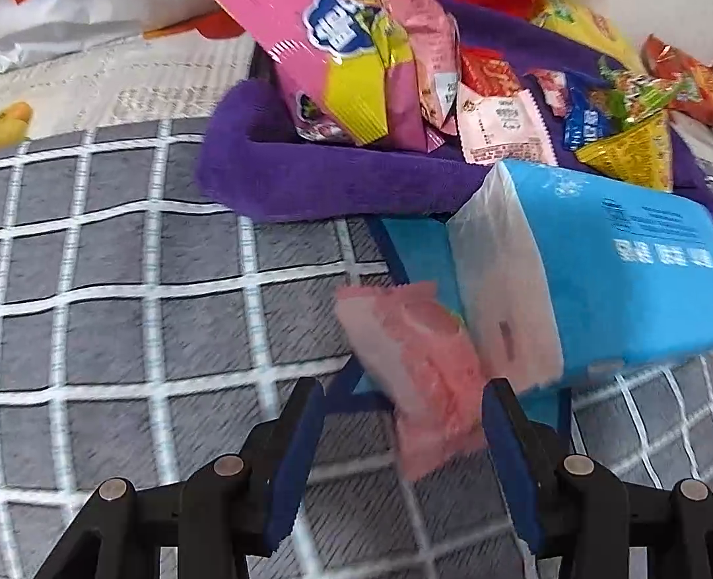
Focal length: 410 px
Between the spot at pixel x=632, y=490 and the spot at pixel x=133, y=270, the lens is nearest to the spot at pixel x=632, y=490.
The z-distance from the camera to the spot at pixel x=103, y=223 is 15.4cm.
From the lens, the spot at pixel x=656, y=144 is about 19.9cm away.
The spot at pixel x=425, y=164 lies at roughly 15.7cm from the camera.
